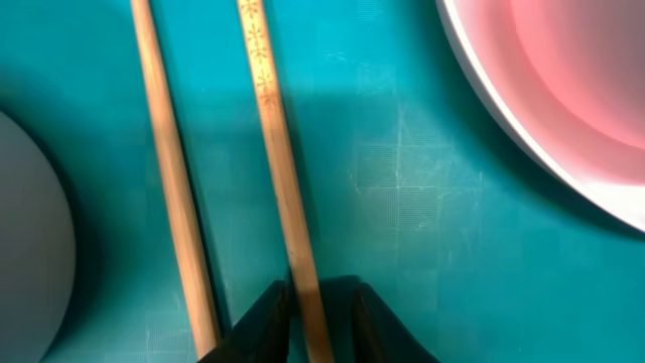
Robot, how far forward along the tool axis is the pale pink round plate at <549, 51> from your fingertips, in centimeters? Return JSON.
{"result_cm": 3.1}
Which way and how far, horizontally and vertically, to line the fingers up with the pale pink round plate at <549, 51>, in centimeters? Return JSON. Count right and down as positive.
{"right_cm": 6.8, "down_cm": -6.6}
